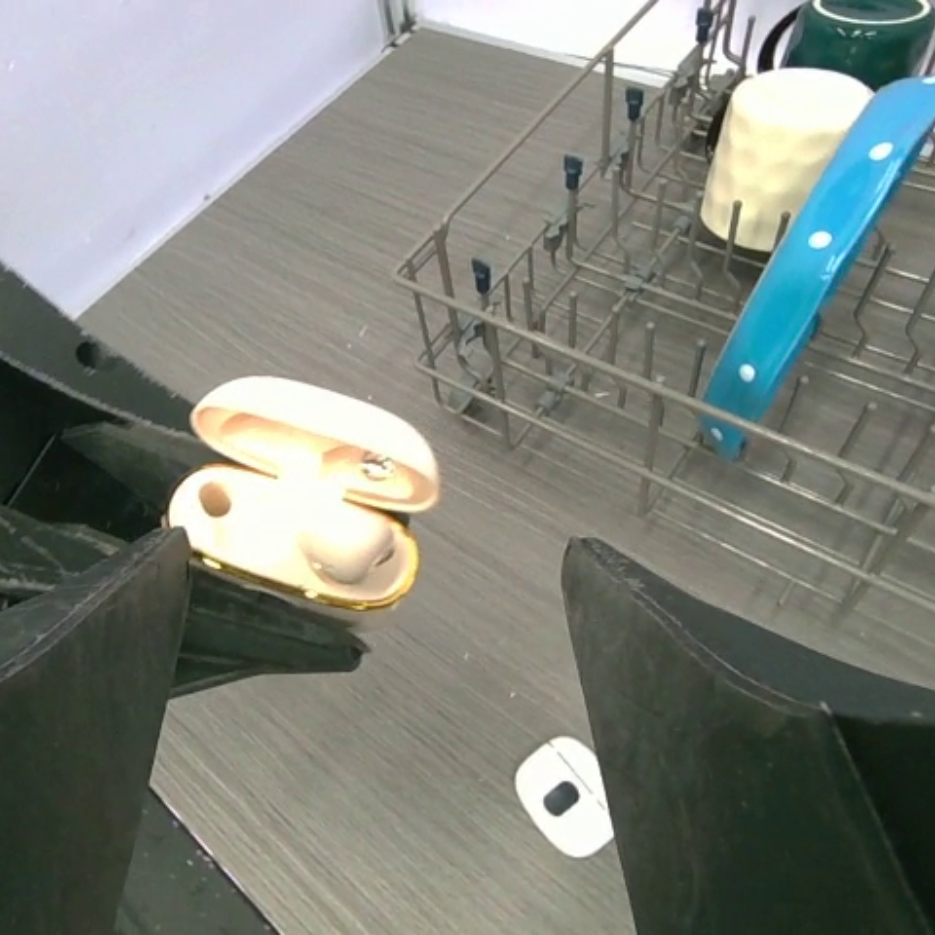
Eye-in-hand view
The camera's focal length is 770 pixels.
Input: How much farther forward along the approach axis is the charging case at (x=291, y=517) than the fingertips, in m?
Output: 0.009 m.
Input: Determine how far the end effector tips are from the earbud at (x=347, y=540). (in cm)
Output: 0.6 cm.
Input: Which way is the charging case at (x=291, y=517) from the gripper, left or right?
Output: Left.
